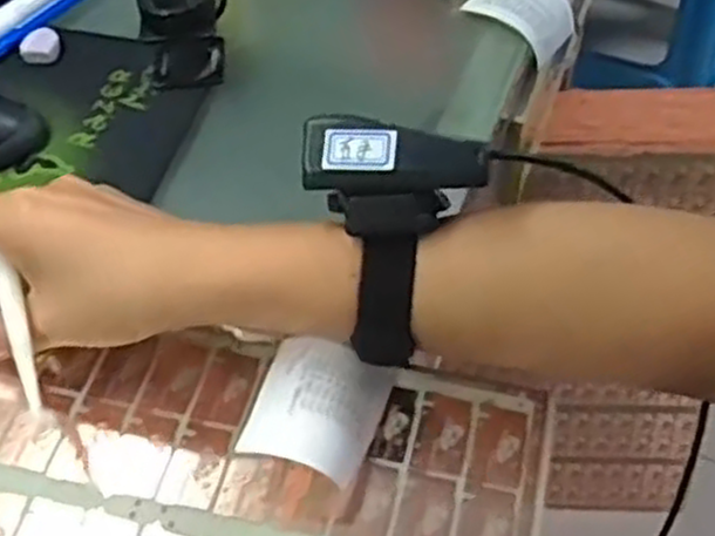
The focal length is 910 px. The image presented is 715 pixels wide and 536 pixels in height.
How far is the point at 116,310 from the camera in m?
0.351

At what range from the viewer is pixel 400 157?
0.332 meters

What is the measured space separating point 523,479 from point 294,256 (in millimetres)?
132

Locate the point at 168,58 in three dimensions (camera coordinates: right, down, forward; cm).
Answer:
(-11.0, -12.2, 52.7)

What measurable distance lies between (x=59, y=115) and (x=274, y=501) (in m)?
0.262

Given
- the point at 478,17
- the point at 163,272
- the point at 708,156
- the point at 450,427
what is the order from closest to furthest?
the point at 163,272 < the point at 450,427 < the point at 478,17 < the point at 708,156

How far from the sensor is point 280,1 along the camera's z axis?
0.601 metres

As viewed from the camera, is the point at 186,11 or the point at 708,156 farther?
the point at 708,156

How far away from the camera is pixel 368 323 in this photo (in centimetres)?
35.5

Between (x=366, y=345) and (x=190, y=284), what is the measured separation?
7.3cm

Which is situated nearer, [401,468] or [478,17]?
[401,468]

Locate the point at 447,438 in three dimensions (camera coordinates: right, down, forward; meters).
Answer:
(0.038, 0.072, 0.384)

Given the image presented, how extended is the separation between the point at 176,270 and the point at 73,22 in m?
0.276

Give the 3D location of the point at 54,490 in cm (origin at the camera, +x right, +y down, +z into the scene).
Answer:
(-12.4, 9.1, 37.6)

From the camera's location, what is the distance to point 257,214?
0.491m

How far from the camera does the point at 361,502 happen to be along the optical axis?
0.369m

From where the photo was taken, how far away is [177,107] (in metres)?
0.509

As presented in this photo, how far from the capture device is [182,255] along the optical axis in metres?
0.345

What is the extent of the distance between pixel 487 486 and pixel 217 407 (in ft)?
0.391

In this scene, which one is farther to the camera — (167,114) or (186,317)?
(167,114)

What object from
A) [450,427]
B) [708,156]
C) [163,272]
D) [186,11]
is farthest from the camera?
[708,156]

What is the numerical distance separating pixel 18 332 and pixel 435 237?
0.168m

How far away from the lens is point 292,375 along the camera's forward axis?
373mm
